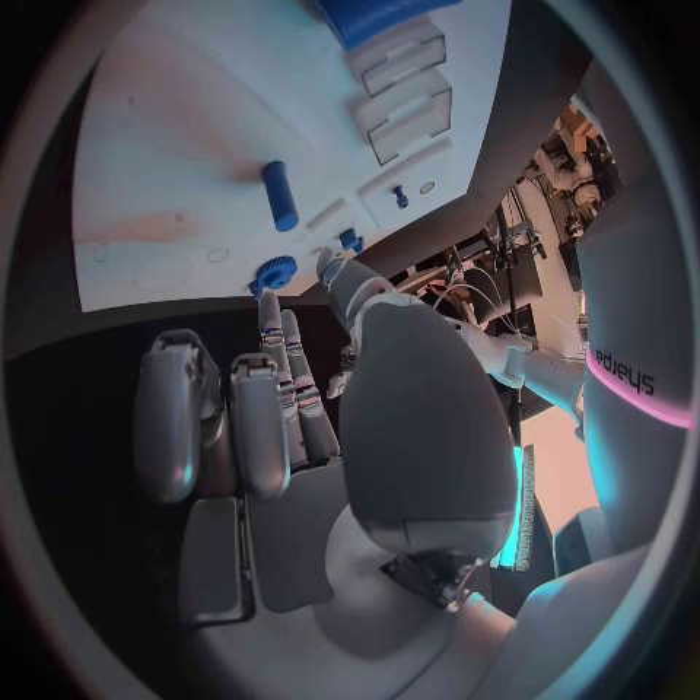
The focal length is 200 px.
farther one between the surface at (446, 215) and the surface at (285, 210): surface at (446, 215)
the surface at (298, 175)/the surface at (325, 184) closer to camera: surface at (298, 175)
the surface at (417, 150) distance from lens (cm): 14.9
the surface at (420, 169) camera range (cm): 16.9
depth to the surface at (390, 169) (cm): 16.9
real distance the surface at (446, 215) to the surface at (325, 184) (cm): 31.3
3D dist the surface at (298, 175) to the surface at (420, 169) (cm): 13.1
straight-line distance the surface at (390, 169) to the surface at (285, 210) (cm): 13.2
